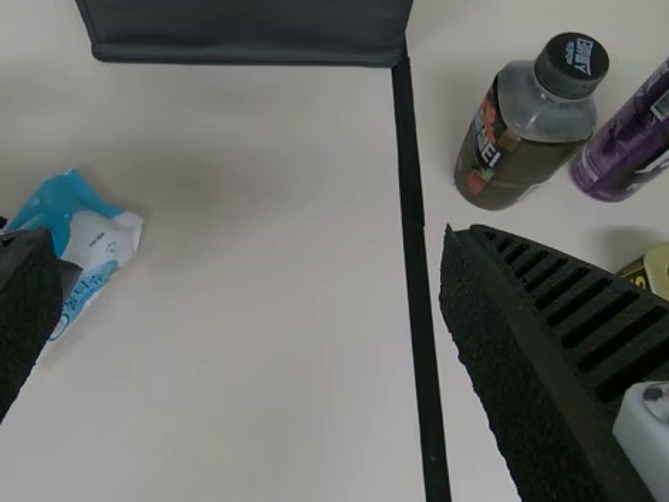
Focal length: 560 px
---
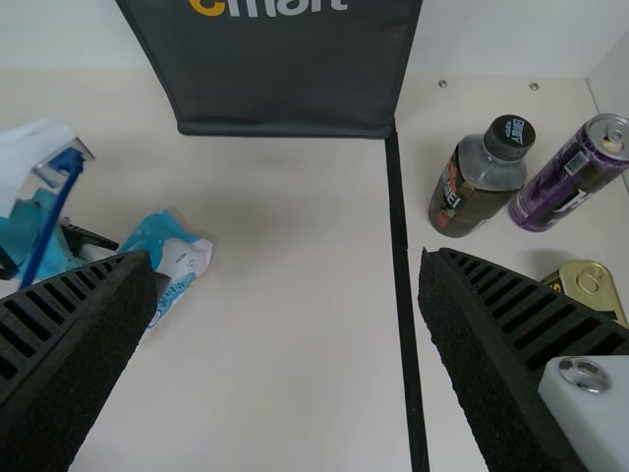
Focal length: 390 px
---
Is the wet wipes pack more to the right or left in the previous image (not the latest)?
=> Left.
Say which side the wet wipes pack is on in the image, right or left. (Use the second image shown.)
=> Left.
